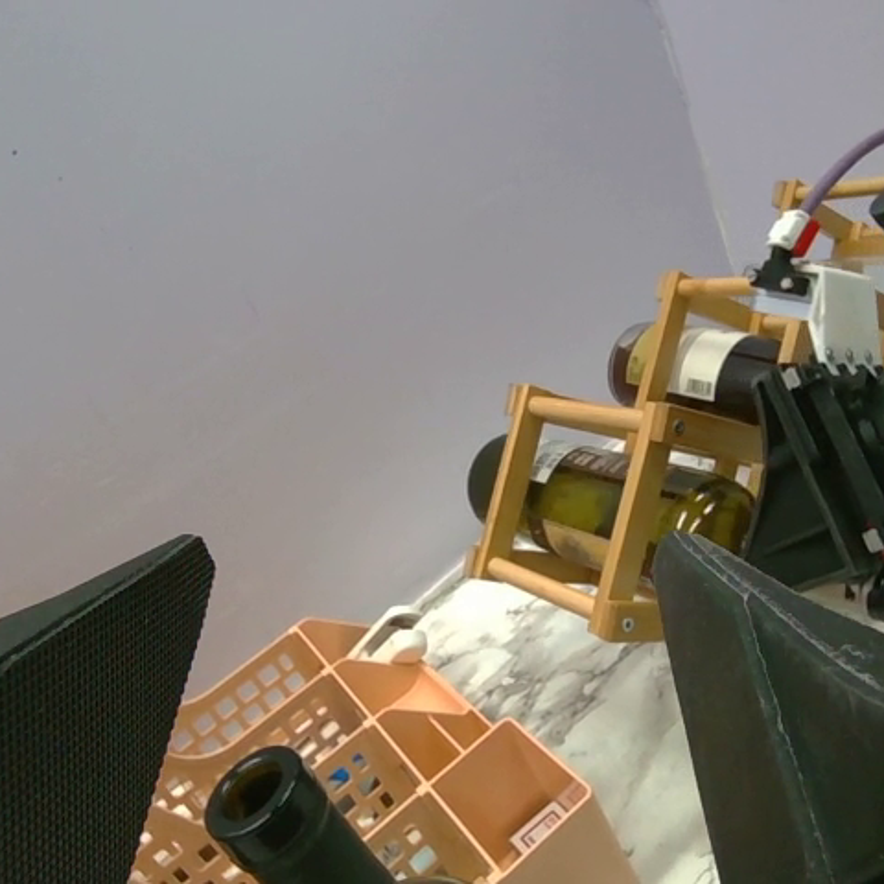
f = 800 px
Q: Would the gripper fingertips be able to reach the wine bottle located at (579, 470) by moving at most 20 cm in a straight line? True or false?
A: False.
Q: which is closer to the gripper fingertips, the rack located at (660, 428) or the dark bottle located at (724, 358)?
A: The rack.
